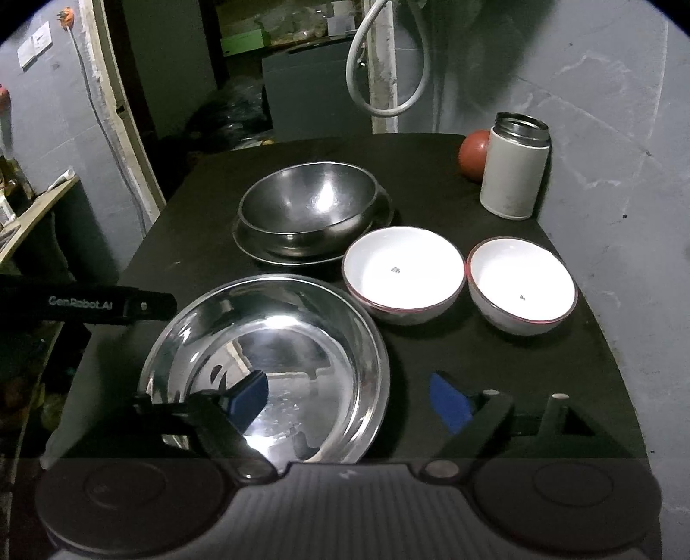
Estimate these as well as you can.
please estimate depth for point [574, 237]
[A] 25.0 centimeters [B] 12.1 centimeters
-> [A] 25.0 centimeters
please estimate depth for point [141, 210]
[A] 83.1 centimeters [B] 165.1 centimeters [C] 117.1 centimeters
-> [A] 83.1 centimeters
please estimate depth for point [245, 293]
[A] 23.1 centimeters [B] 229.6 centimeters [C] 106.8 centimeters [D] 49.7 centimeters
-> [A] 23.1 centimeters
please estimate depth for point [291, 348]
[A] 58.7 centimeters [B] 22.0 centimeters [C] 95.9 centimeters [D] 35.9 centimeters
-> [B] 22.0 centimeters
please estimate depth for point [260, 138]
[A] 75.6 centimeters [B] 149.5 centimeters [C] 106.3 centimeters [D] 53.7 centimeters
-> [B] 149.5 centimeters
please estimate depth for point [132, 274]
[A] 60.2 centimeters [B] 7.6 centimeters [C] 15.1 centimeters [D] 30.1 centimeters
-> [D] 30.1 centimeters
how far away is point [508, 193] from the camera in this shot
[A] 51.8 centimeters [B] 16.7 centimeters [C] 29.4 centimeters
-> [C] 29.4 centimeters
